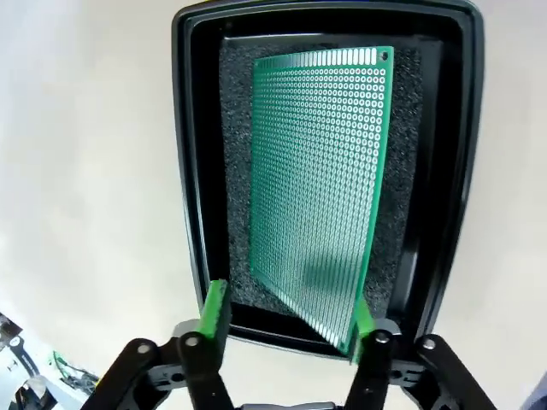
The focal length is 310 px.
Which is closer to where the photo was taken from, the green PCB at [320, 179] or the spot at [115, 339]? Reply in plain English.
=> That would be the green PCB at [320, 179].
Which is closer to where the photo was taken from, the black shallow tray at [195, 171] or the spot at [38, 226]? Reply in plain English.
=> That would be the black shallow tray at [195, 171].
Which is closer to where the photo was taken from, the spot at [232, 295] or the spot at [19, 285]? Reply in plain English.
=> That would be the spot at [232, 295].
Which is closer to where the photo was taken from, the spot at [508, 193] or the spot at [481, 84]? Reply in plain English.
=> That would be the spot at [481, 84].
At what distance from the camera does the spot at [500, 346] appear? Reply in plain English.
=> 0.166 metres or so.
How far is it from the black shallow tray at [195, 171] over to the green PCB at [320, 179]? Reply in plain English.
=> They're about 0.070 metres apart.
